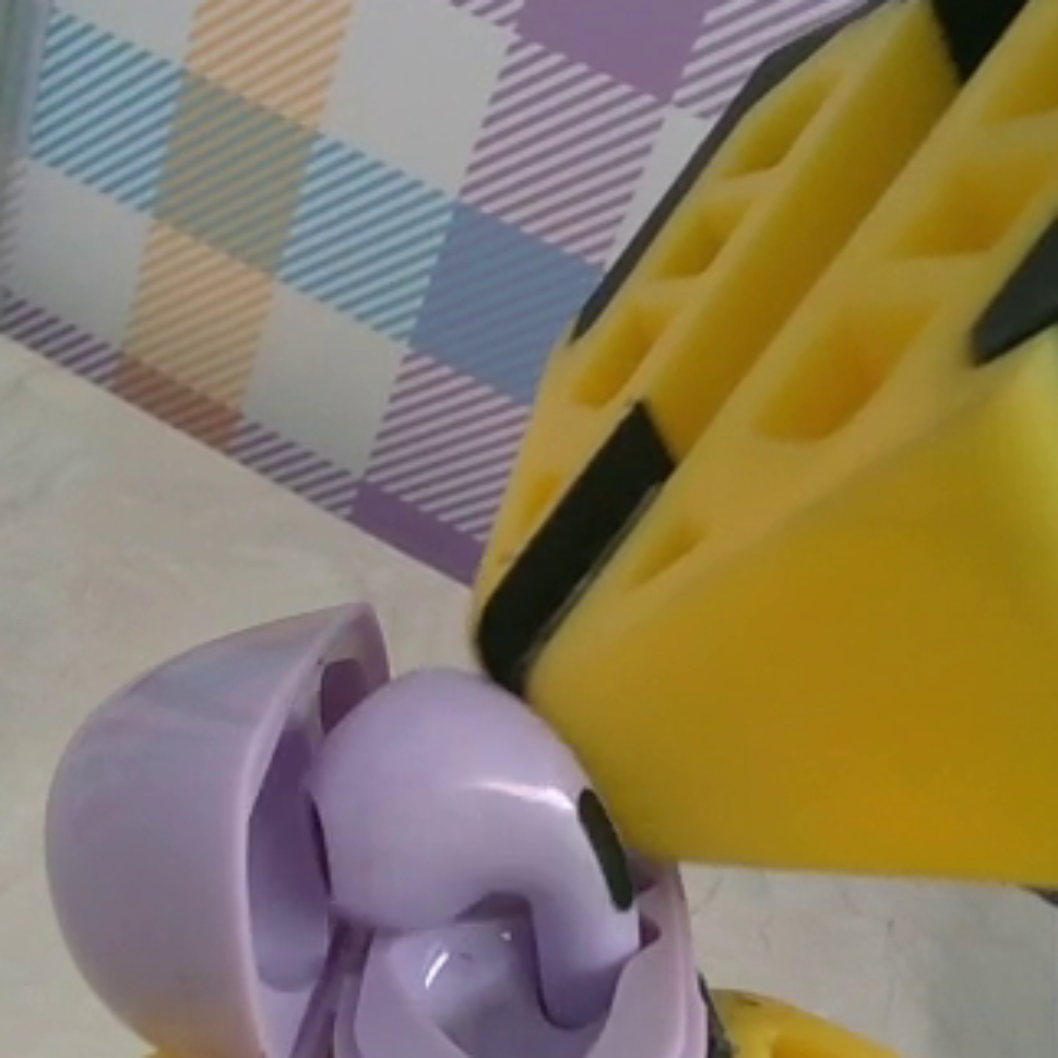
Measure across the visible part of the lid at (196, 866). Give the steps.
Physical span ≈ 2.4 cm
Endpoints: (167, 1052), (234, 632)
Span in pixels = sqrt((234 - 167)^2 + (1052 - 632)^2) = 425 px
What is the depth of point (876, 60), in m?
0.096
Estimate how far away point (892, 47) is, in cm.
9.6
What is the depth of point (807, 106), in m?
0.106
